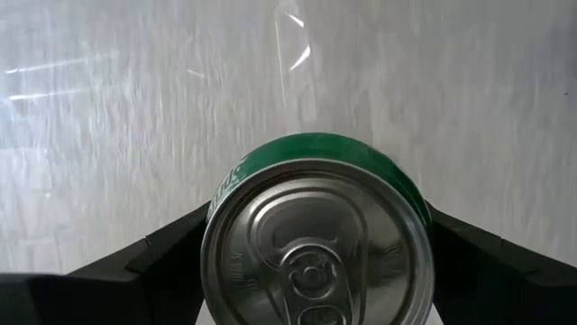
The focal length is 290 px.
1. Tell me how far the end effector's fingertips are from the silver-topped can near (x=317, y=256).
3.7 cm
